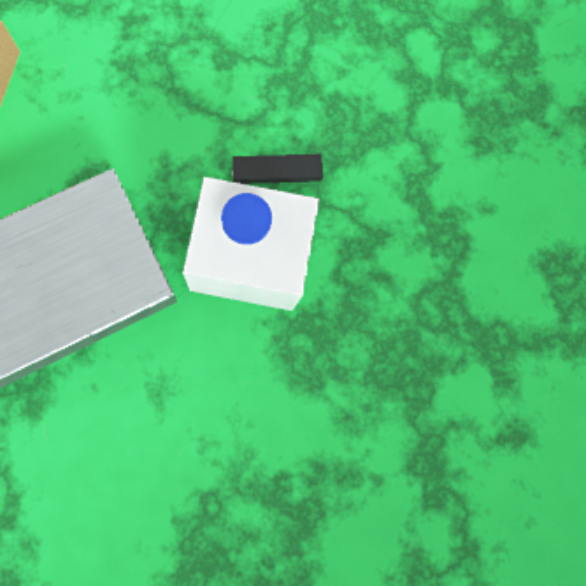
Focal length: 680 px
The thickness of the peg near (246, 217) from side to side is 0.030 m.
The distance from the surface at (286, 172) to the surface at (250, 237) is 0.093 m.
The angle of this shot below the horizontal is 80°.
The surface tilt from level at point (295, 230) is 0°.
